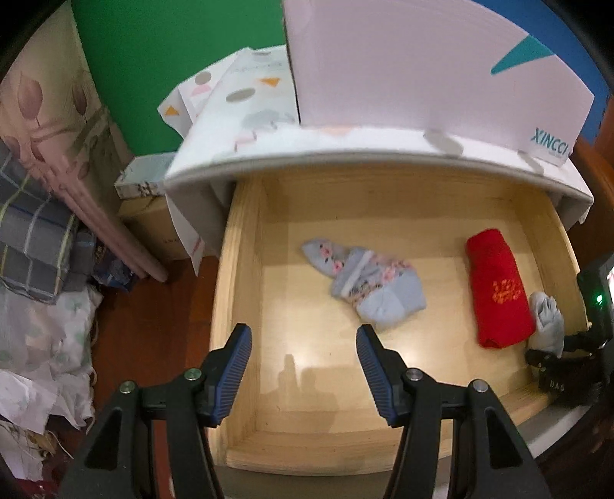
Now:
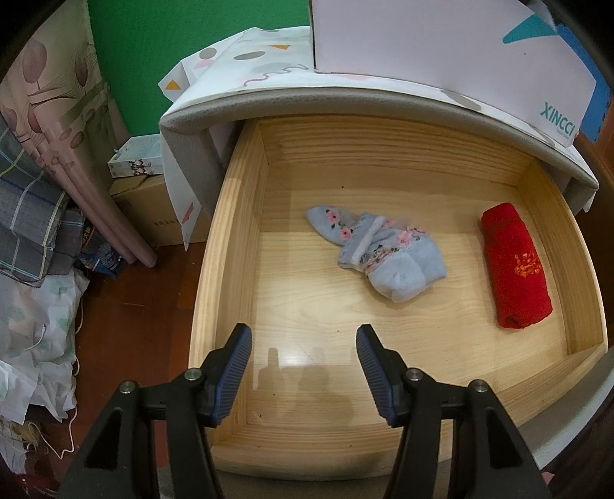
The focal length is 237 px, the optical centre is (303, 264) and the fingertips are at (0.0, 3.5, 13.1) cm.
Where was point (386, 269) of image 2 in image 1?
[371, 304]
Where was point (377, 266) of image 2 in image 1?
[362, 301]
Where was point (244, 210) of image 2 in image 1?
[246, 253]
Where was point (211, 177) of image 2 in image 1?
[214, 221]
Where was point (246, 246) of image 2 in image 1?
[249, 282]
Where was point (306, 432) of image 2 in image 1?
[307, 437]
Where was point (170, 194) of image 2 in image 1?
[177, 231]
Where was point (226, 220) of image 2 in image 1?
[231, 266]
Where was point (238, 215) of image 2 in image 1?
[241, 260]
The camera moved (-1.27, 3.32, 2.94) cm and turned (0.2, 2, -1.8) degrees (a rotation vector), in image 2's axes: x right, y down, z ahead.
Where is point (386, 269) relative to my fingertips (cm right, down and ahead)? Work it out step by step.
In image 1: (371, 304)
Lens distortion: small
With the camera's turn undone = (371, 304) rotated by (-0.2, -2, 1.8) degrees = (361, 306)
Shift in y = 306 - 269 = 37 px
Pixels from centre = 306 - 264 = 42 px
Depth = (focal length × move down - pixels from centre × move ahead) / shift = (237 × 3.32 - 42 × 2.94) / 37 = (786.84 - 123.48) / 37 = 663.36 / 37 = 17.9 cm
Right of the camera ≈ 6.6 cm
Down from the camera ≈ 0.4 cm
Offset = (right, down, depth) - fingertips = (6.6, 0.4, 17.9) - (0.0, 3.5, 13.1) = (6.6, -3.1, 4.8) cm
Is that point where the fingertips would close? no
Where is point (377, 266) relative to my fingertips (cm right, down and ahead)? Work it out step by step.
In image 1: (362, 301)
Lens distortion: small
With the camera's turn undone = (362, 301) rotated by (-0.2, -2, 1.8) degrees = (352, 303)
Shift in y = 303 - 266 = 37 px
Pixels from centre = 303 - 264 = 39 px
Depth = (focal length × move down - pixels from centre × move ahead) / shift = (237 × 3.32 - 39 × 2.94) / 37 = (786.84 - 114.66) / 37 = 672.18 / 37 = 18.2 cm
Right of the camera ≈ 5.9 cm
Down from the camera ≈ 0.2 cm
Offset = (right, down, depth) - fingertips = (5.9, 0.2, 18.2) - (0.0, 3.5, 13.1) = (5.9, -3.3, 5.1) cm
Is that point where the fingertips would close? no
